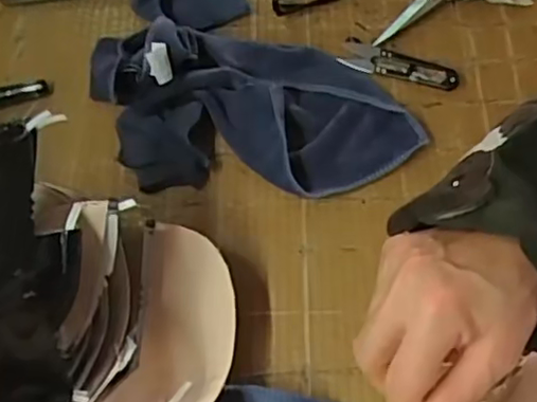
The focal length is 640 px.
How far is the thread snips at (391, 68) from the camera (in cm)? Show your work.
Endpoints: (346, 50), (460, 83)
Actual size ≈ 9.9 cm
Apparent size = √((460 − 346)² + (83 − 50)²) = 119 px
Depth = focal length × actual size ÷ apparent size = 640 × 9.9 ÷ 119 = 53.2 cm
